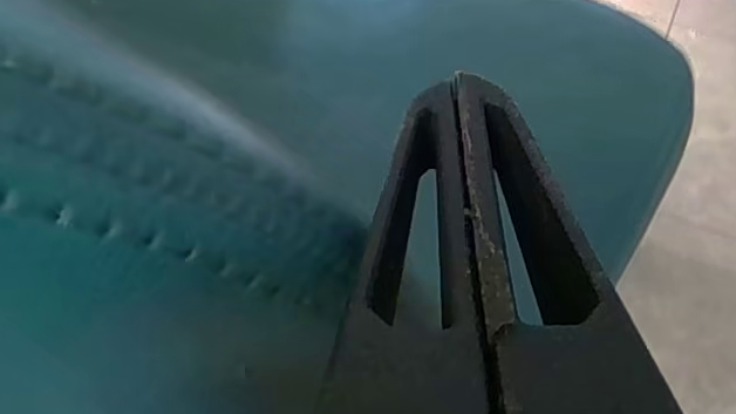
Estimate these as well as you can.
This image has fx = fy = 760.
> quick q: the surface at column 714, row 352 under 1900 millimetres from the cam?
yes
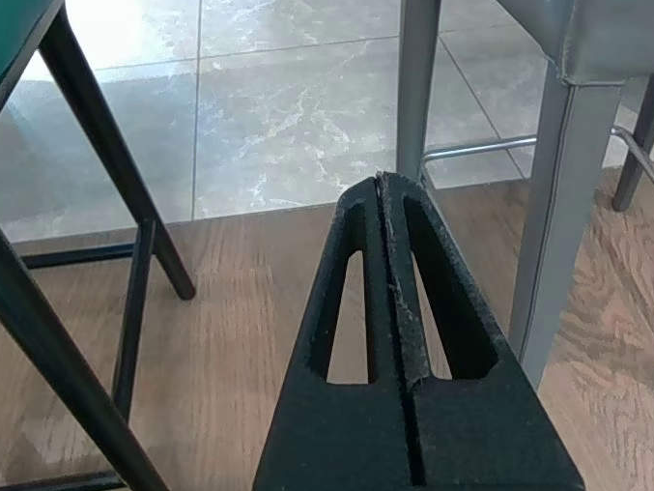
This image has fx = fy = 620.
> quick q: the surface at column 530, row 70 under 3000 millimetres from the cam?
yes
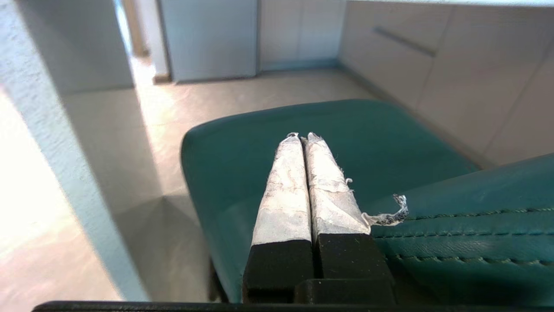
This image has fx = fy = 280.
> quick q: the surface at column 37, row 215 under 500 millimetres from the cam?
no
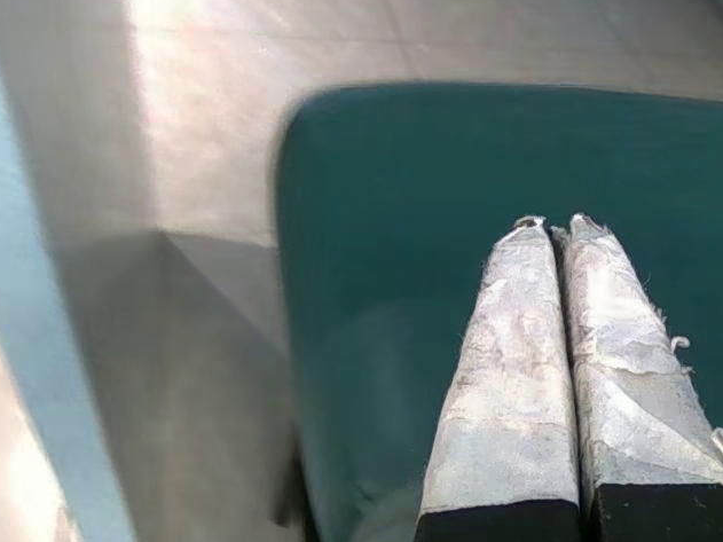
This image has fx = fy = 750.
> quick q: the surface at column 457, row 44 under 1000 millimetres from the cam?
no
